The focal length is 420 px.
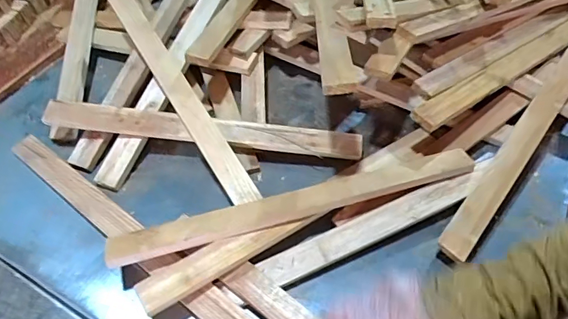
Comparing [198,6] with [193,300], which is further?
[198,6]

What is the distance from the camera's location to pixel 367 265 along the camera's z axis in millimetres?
565

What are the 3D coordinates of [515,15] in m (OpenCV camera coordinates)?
(0.432, -0.268, 0.785)

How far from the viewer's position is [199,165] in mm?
670

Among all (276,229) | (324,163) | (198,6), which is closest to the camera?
(276,229)

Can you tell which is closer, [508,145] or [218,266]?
[218,266]

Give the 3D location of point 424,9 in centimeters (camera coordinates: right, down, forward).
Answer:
(23.0, -24.4, 68.8)

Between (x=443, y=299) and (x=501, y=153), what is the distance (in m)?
0.349

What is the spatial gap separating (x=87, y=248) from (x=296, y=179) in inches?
12.38

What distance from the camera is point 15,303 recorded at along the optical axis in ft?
1.777

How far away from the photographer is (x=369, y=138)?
2.313ft

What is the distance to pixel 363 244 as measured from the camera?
0.562 m

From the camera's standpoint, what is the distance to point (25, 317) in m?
0.531

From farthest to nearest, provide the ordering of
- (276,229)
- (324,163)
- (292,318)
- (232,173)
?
(324,163), (232,173), (276,229), (292,318)

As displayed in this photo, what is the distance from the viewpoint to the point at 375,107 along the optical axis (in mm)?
759

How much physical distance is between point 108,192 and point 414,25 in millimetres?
536

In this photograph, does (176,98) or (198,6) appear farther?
(198,6)

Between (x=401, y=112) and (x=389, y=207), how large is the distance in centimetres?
22.8

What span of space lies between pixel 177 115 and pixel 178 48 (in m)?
0.163

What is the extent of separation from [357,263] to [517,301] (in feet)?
0.791

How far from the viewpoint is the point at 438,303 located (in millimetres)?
362

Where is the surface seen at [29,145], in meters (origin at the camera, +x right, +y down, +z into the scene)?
(-0.408, -0.022, 0.678)

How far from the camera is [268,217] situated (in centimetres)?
55.2
